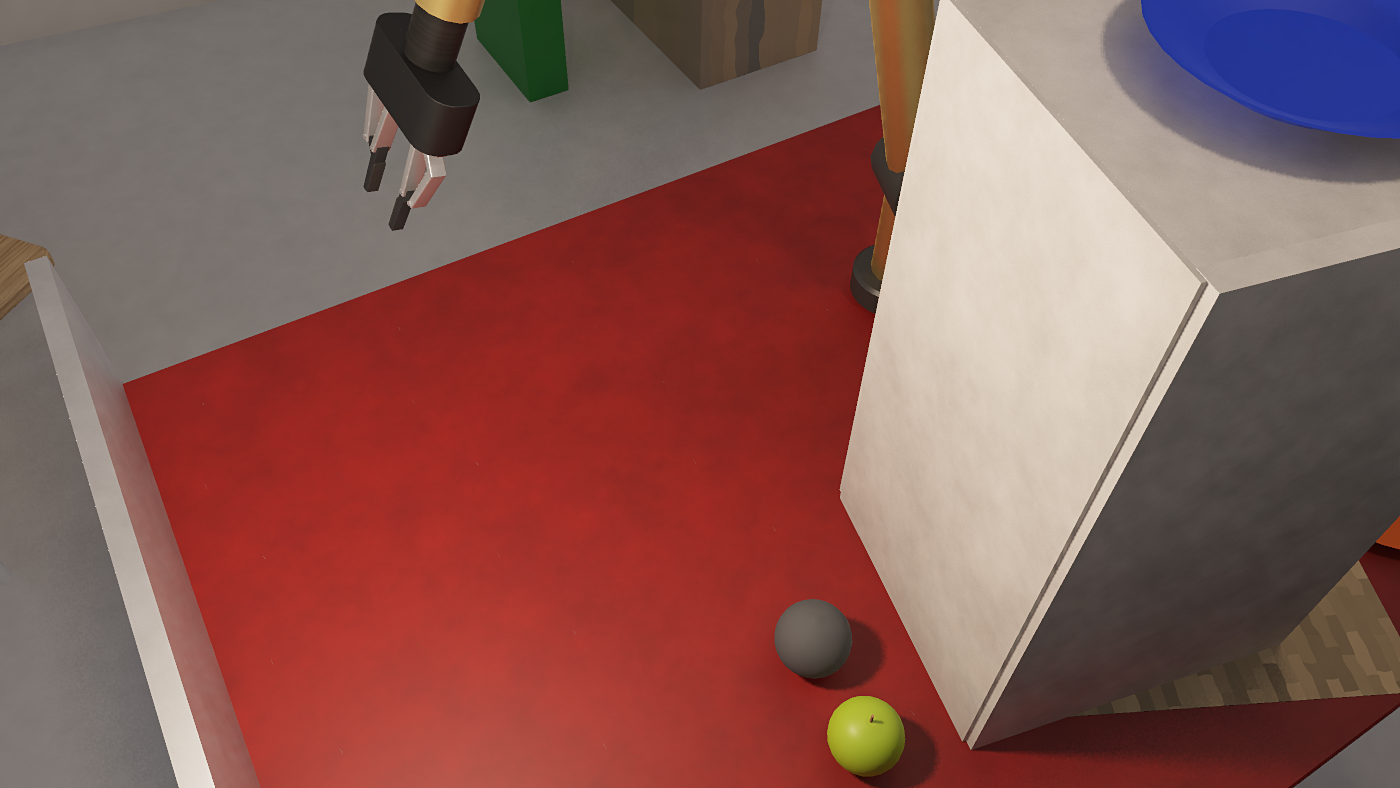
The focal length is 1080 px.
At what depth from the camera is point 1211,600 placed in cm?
81.7

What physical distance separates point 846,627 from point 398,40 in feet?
2.026

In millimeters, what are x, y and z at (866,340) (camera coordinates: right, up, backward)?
(185, 59, -1202)

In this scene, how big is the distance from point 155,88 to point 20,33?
1.607ft

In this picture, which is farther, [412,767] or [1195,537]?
[412,767]

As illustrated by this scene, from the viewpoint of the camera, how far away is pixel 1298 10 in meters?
0.640

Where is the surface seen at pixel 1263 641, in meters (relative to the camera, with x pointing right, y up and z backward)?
(0.493, -0.217, -0.948)

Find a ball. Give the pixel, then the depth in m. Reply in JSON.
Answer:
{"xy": [813, 638], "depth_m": 0.900}

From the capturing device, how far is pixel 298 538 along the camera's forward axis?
1.026m

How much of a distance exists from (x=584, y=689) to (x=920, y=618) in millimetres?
296

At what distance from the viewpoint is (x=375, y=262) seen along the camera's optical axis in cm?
251.9

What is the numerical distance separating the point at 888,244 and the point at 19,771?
5.320 ft

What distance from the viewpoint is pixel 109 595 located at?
1.955m

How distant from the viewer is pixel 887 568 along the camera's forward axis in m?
0.984

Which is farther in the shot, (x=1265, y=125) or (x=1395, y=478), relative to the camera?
(x=1395, y=478)

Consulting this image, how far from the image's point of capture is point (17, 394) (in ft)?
7.377

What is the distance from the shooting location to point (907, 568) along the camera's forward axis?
0.936 m

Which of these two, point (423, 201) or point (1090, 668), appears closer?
point (1090, 668)
